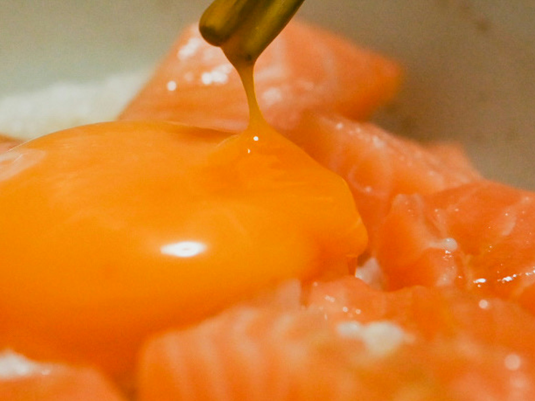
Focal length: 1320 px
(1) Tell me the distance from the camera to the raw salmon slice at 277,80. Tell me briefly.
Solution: Its depth is about 14.8 centimeters.
